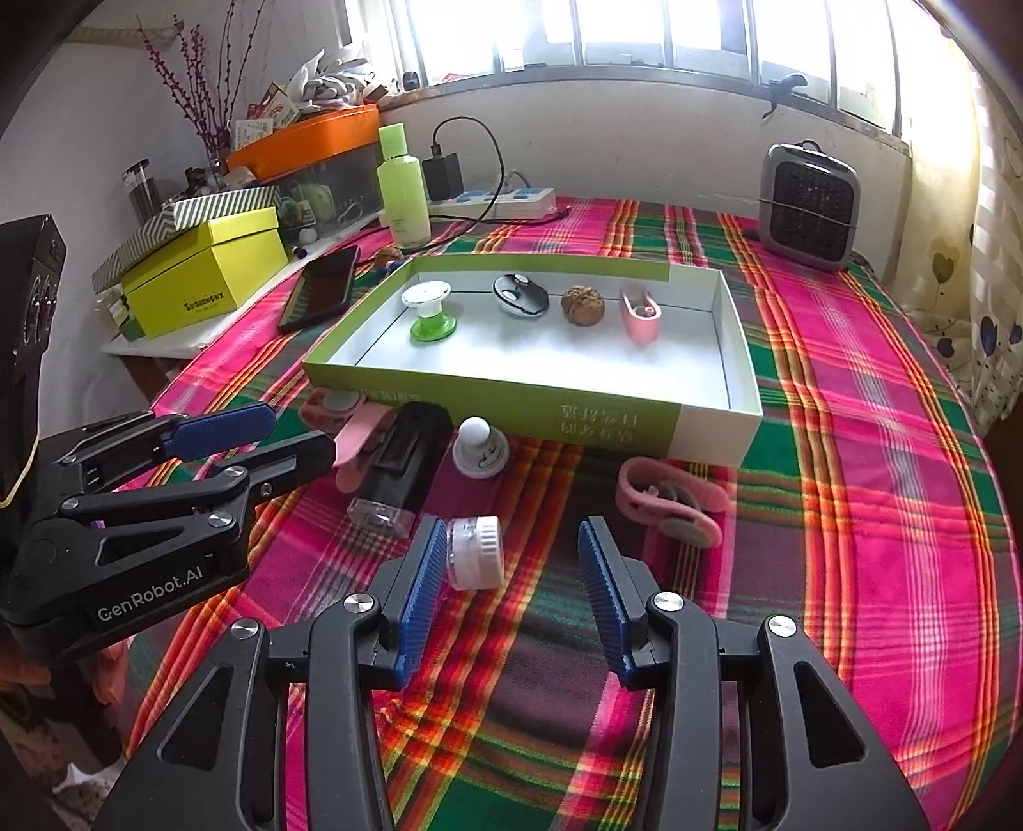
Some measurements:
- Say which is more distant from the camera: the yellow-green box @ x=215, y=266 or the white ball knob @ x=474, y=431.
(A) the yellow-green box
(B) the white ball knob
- (A) the yellow-green box
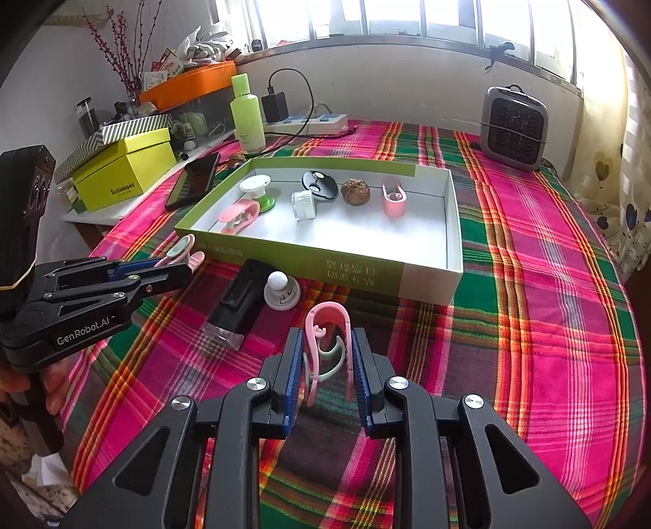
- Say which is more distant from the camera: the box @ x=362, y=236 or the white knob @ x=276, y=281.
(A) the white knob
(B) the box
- (B) the box
